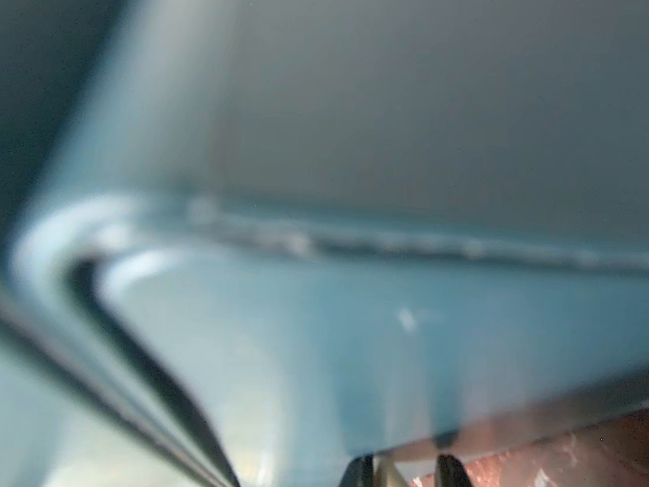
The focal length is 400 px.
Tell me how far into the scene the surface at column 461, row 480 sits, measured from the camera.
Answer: 7.8cm
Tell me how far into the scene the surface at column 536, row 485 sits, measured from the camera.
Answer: 9.2cm
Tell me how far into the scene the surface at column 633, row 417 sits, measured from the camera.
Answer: 6.5cm
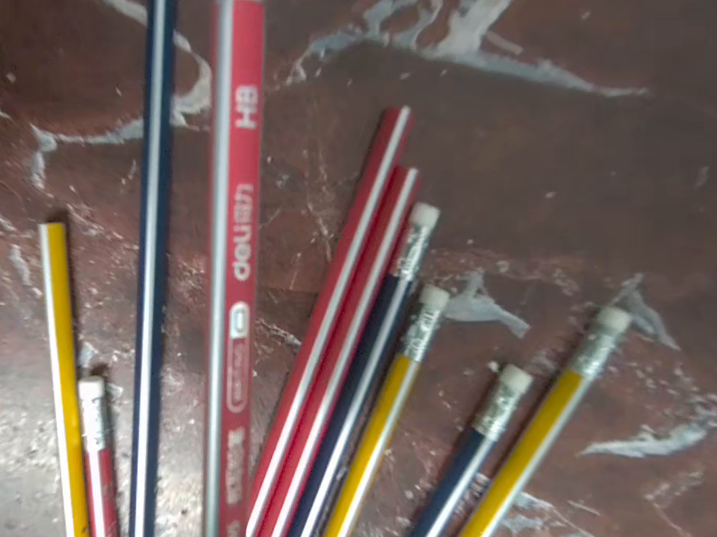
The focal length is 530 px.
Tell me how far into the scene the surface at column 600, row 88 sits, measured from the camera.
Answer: 16.4cm
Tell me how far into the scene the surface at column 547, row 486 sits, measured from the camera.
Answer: 17.2cm
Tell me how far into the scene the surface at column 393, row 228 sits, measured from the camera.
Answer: 15.4cm
